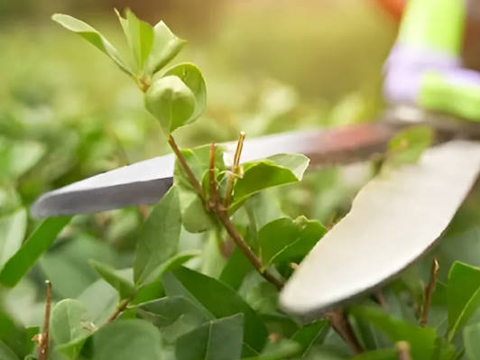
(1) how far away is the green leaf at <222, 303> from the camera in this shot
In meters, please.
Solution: 0.387
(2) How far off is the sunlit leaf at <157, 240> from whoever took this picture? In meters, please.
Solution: 0.386
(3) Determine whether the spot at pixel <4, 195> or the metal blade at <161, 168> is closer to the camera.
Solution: metal blade at <161, 168>
